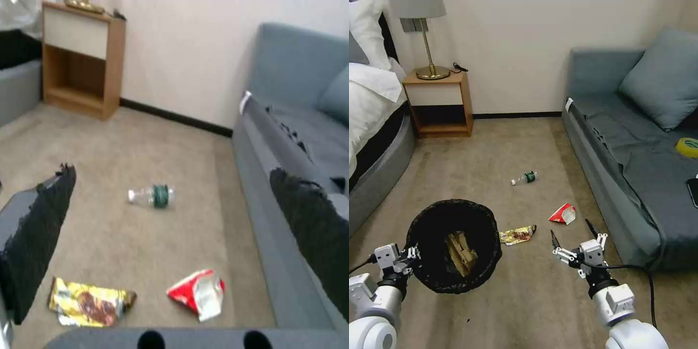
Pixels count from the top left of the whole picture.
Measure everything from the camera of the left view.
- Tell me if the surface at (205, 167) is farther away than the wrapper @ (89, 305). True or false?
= true
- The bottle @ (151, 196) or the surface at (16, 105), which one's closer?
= bottle @ (151, 196)
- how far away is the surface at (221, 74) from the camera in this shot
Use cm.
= 157.6
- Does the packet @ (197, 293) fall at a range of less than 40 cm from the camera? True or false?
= false
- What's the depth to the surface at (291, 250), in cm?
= 61.0
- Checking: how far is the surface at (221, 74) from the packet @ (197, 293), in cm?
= 123.3
